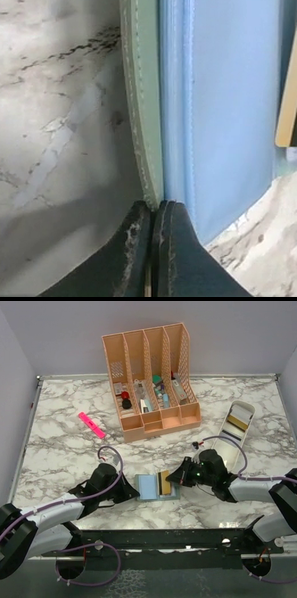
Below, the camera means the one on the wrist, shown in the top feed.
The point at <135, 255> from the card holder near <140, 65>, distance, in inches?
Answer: 2.0 inches.
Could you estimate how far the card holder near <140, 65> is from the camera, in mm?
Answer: 126 millimetres.
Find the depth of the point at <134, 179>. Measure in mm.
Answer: 162 millimetres.
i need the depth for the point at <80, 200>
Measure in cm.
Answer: 15.0 centimetres.
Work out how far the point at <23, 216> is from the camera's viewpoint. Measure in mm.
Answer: 138 millimetres.
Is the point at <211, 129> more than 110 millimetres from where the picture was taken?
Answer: Yes.
